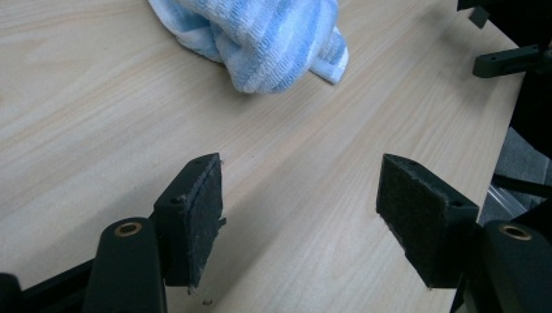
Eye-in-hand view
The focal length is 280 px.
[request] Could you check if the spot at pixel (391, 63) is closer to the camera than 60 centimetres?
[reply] Yes
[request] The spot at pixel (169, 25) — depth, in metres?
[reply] 0.163 metres
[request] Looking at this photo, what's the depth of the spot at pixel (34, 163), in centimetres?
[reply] 12.0 centimetres
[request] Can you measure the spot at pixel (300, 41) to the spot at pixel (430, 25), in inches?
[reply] 9.4 inches
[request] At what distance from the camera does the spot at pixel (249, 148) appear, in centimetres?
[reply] 15.9 centimetres
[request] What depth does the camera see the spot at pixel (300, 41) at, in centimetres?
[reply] 14.0 centimetres
